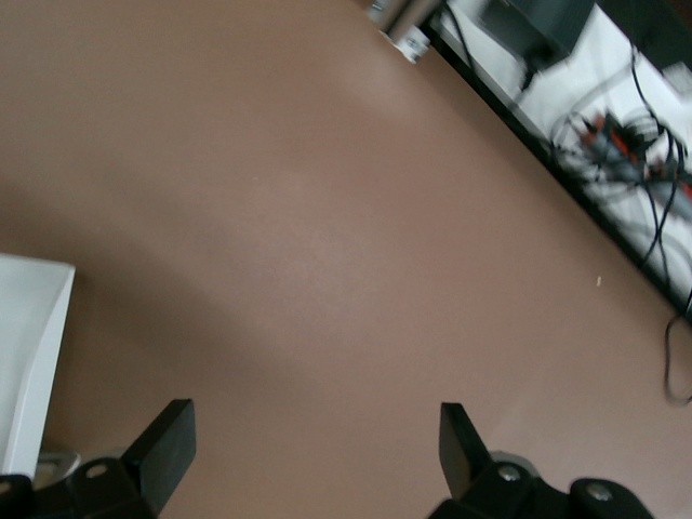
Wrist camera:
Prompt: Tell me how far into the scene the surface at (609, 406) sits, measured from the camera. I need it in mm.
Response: 598 mm

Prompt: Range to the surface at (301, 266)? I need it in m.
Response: 0.473 m

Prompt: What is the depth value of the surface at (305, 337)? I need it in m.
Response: 0.475 m

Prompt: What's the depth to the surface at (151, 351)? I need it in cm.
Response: 43.0 cm

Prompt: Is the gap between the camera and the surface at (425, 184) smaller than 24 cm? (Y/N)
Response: N

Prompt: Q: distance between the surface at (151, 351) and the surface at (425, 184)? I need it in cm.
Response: 36.2 cm

